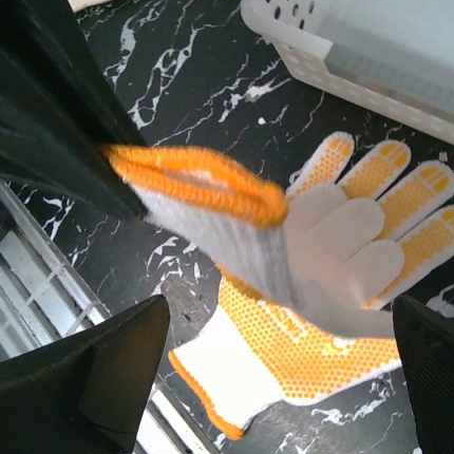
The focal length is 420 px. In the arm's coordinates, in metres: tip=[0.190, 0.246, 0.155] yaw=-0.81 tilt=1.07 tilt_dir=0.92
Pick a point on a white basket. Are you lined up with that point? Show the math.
White basket: pixel (333, 44)
Going straight down, the gripper lands at: (280, 305)
Gap right in the picture: about 0.013 m
Gap up in the picture: about 0.141 m
Picture right, in the arm's axes = (cos(yaw), sin(yaw)) = (cos(-0.81), sin(-0.81)) = (0.689, -0.724)
Picture up, in the arm's axes = (-sin(yaw), cos(yaw)) = (0.724, 0.689)
Move = gap right * picture right + gap up * picture up = 0.013 * (0.689, -0.724) + 0.141 * (0.724, 0.689) = (0.111, 0.088) m
Target = tip + move = (0.190, 0.246) + (0.111, 0.088) = (0.301, 0.334) m
Distance to move = sqrt(0.111^2 + 0.088^2) = 0.142 m
Lined up (within 0.02 m)? 0.142 >= 0.02, so no
